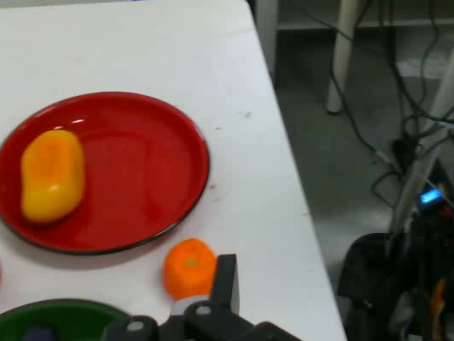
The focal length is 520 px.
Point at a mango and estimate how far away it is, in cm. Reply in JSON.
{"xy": [53, 176], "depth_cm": 55.8}
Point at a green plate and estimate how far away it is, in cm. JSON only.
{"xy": [53, 315], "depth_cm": 49.3}
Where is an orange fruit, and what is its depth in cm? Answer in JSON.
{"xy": [190, 268], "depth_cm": 50.5}
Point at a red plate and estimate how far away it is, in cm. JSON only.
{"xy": [146, 171], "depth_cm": 63.4}
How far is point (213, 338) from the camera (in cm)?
12.3
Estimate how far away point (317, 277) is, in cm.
56.6
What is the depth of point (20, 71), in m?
0.74
